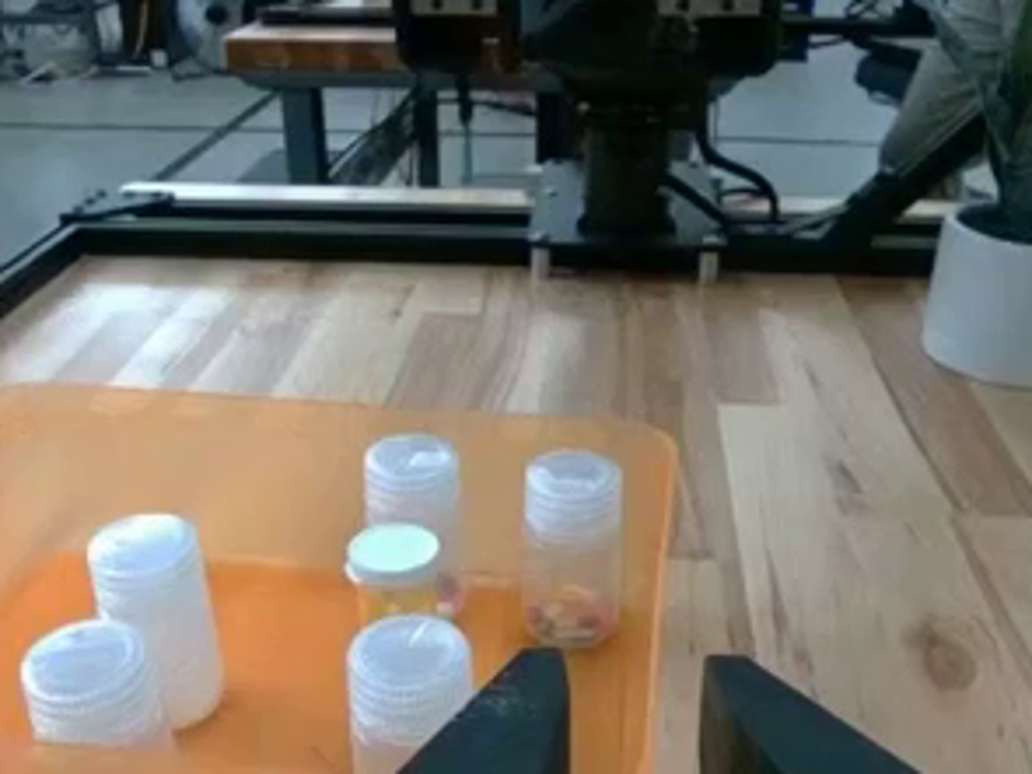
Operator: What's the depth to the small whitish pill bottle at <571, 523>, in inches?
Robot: The depth is 14.5 in.
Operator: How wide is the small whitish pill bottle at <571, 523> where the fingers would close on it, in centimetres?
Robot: Close to 3.2 cm.
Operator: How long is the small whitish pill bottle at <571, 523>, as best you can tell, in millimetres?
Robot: 67 mm end to end.
